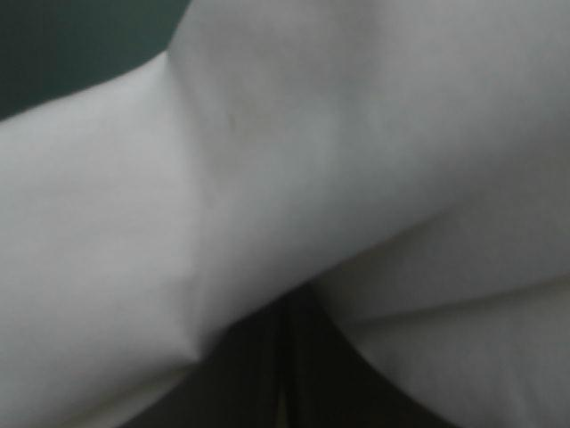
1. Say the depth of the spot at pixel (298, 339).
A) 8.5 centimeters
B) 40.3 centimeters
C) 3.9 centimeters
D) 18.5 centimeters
A
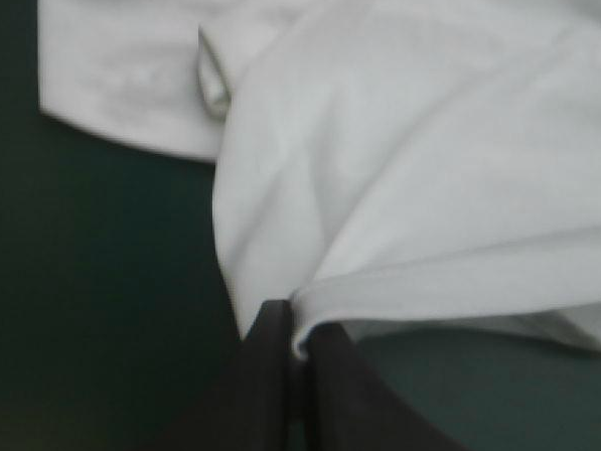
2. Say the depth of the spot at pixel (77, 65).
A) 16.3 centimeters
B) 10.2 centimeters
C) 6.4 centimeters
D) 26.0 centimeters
D
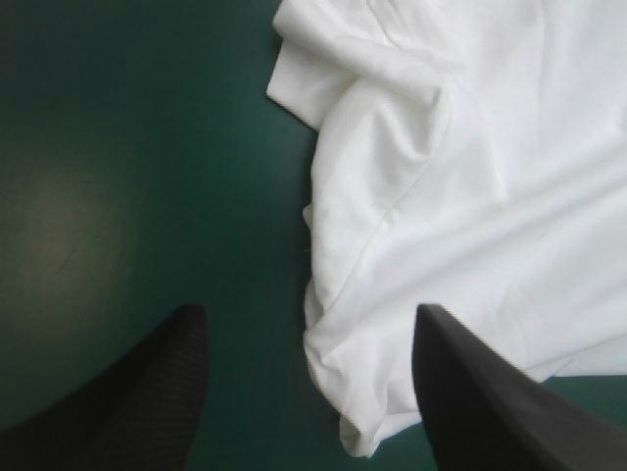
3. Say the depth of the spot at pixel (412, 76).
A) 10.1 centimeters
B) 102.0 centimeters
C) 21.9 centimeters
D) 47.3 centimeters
C
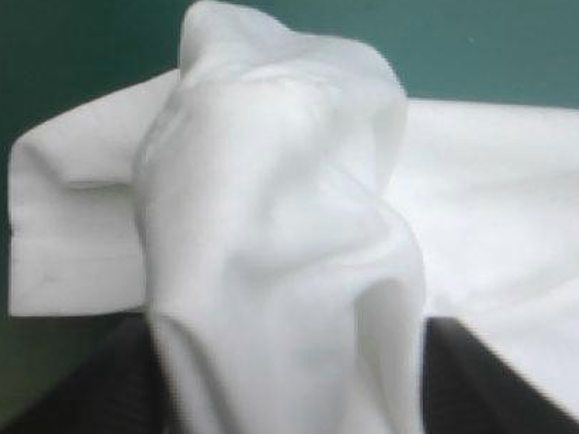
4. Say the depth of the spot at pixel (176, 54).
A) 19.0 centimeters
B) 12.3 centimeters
A
